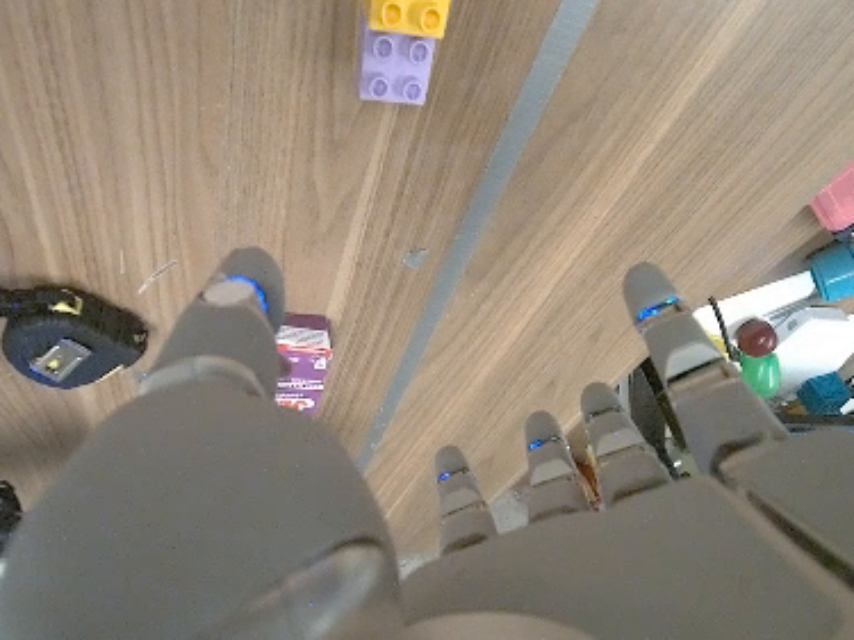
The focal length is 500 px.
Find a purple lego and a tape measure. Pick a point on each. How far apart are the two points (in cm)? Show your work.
Purple lego: pixel (395, 62), depth ≈ 22.6 cm
Tape measure: pixel (76, 335), depth ≈ 31.4 cm
Offset across the image ≈ 22.8 cm
Depth offset = 31.4 − 22.6 = 8.8 cm
Distance = √(offset across the image² + depth offset²) = √(22.8² + 8.8²) = 24.4 cm
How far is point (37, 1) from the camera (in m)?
0.21
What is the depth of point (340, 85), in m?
0.26
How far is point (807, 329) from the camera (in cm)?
79.8
